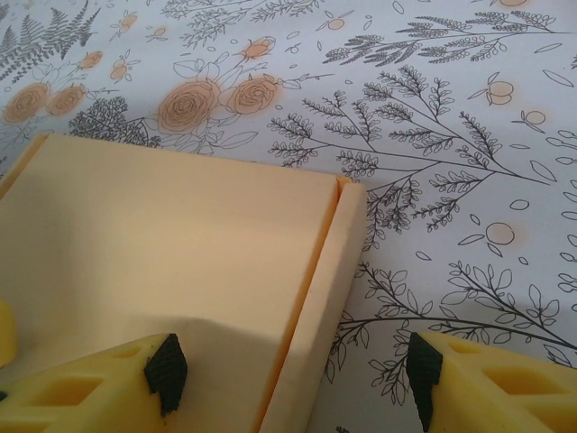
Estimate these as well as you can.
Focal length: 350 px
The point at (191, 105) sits 0.205m from the camera.
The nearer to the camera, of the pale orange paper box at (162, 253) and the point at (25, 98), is the pale orange paper box at (162, 253).
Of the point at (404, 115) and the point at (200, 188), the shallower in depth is the point at (200, 188).
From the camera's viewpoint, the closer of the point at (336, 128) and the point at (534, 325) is the point at (534, 325).
